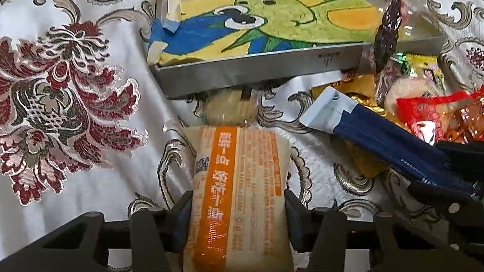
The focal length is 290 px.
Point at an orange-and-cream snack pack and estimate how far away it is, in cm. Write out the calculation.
Position in the image: (239, 218)
Endpoints: (193, 200), (284, 200)
Span in the image = 284 - 193 = 91 px
True span ≈ 4.5 cm
Distance from the camera = focal length × true span / span in the image = 290 × 4.5 / 91 = 14.3 cm
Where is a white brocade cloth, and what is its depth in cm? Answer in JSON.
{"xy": [70, 128], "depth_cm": 19.8}
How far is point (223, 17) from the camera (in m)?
0.39
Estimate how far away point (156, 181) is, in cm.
20.7
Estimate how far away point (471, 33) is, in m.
0.30
